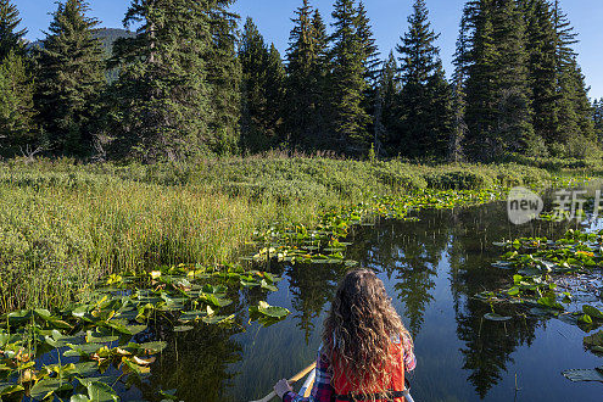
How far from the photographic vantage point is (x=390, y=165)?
66.8ft

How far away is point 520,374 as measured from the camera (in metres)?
4.06

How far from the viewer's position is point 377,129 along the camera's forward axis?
33339 mm

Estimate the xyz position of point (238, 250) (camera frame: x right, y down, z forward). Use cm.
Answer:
(-121, 93, 771)

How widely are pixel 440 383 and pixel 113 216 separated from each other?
5497 millimetres

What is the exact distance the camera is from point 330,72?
3161 centimetres

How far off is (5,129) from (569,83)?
44.2 meters

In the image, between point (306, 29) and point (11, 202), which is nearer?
point (11, 202)

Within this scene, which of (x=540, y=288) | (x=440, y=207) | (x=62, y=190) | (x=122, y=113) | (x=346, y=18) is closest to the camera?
(x=540, y=288)

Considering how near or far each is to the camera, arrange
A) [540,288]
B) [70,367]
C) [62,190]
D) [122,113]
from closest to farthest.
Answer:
[70,367] < [540,288] < [62,190] < [122,113]

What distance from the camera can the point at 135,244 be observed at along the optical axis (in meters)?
6.47

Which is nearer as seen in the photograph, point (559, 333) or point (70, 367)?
point (70, 367)

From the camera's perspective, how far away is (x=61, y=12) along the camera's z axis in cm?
2959

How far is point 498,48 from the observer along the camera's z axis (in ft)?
97.2

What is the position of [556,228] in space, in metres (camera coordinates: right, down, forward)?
(6.68, 0.72, 10.97)

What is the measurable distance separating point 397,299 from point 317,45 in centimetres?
3375

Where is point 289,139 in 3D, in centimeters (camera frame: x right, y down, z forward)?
(-107, -519, 3456)

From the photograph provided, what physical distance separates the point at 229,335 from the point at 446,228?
26.3 ft

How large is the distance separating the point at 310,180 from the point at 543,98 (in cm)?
2867

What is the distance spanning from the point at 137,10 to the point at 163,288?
52.1 ft

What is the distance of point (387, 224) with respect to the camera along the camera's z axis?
1133cm

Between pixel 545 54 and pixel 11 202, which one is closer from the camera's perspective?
pixel 11 202

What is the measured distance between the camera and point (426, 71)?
1298 inches
